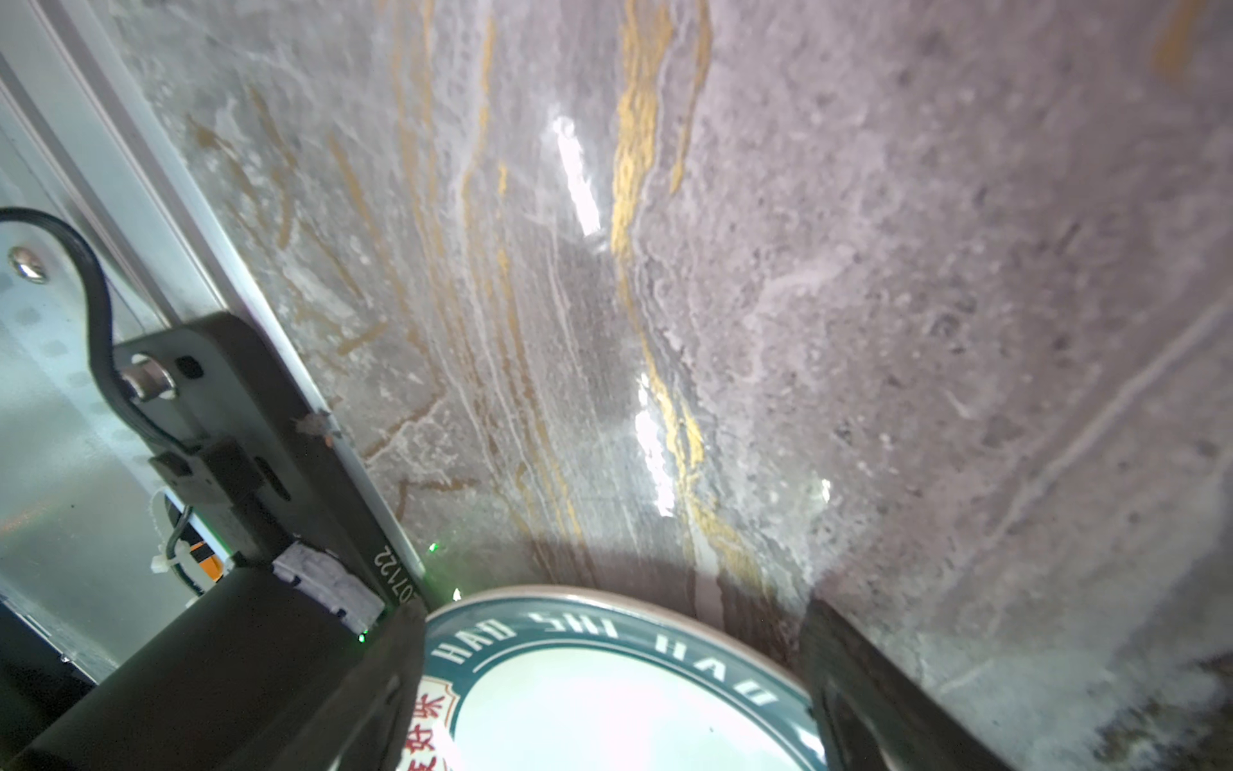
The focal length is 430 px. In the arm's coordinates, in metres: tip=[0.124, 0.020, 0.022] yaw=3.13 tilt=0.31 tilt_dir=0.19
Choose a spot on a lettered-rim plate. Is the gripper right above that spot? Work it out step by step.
Lettered-rim plate: pixel (507, 622)
Where the gripper would land: (618, 594)
Error right in the image ~ -0.032 m
Error up in the image ~ -0.025 m
Image right, in the arm's axes = (cos(yaw), sin(yaw)) = (cos(3.13), sin(3.13)) = (-1.000, 0.012)
Image up, in the arm's axes = (-sin(yaw), cos(yaw)) = (-0.012, -1.000)
Move = error right * image right + error up * image up = -0.032 * (-1.000, 0.012) + (-0.025) * (-0.012, -1.000) = (0.032, 0.025) m
New position = tip + move = (0.124, 0.020) + (0.032, 0.025) = (0.156, 0.045) m
Length of the move = sqrt(0.032**2 + 0.025**2) = 0.041 m
Lined up (within 0.02 m)? 0.041 >= 0.02, so no
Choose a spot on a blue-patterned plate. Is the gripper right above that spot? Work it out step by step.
Blue-patterned plate: pixel (567, 678)
Where the gripper would land: (618, 594)
Error right in the image ~ -0.016 m
Error up in the image ~ -0.048 m
Image right, in the arm's axes = (cos(yaw), sin(yaw)) = (cos(3.13), sin(3.13)) = (-1.000, 0.012)
Image up, in the arm's axes = (-sin(yaw), cos(yaw)) = (-0.012, -1.000)
Move = error right * image right + error up * image up = -0.016 * (-1.000, 0.012) + (-0.048) * (-0.012, -1.000) = (0.017, 0.048) m
New position = tip + move = (0.124, 0.020) + (0.017, 0.048) = (0.141, 0.068) m
Length of the move = sqrt(0.017**2 + 0.048**2) = 0.051 m
Lined up (within 0.02 m)? 0.051 >= 0.02, so no
